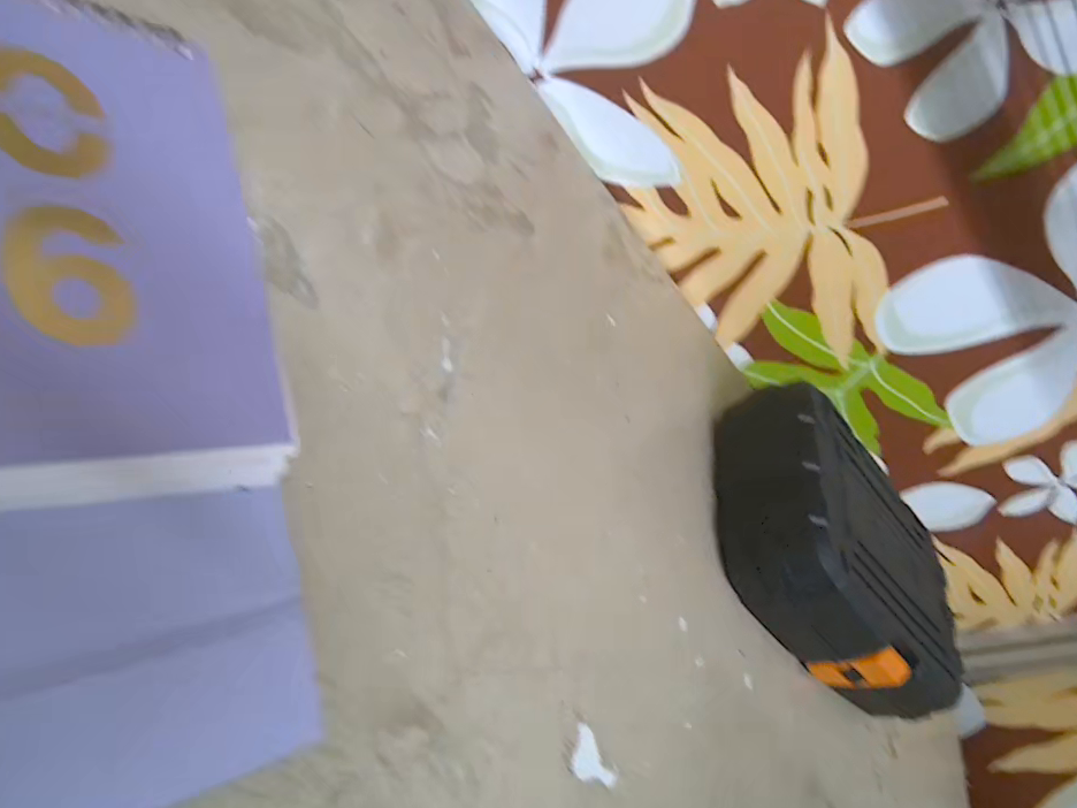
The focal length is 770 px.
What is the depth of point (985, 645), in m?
0.812
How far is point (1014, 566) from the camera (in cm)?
74.0
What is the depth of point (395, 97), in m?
0.353
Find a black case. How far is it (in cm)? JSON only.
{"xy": [832, 565], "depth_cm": 42.6}
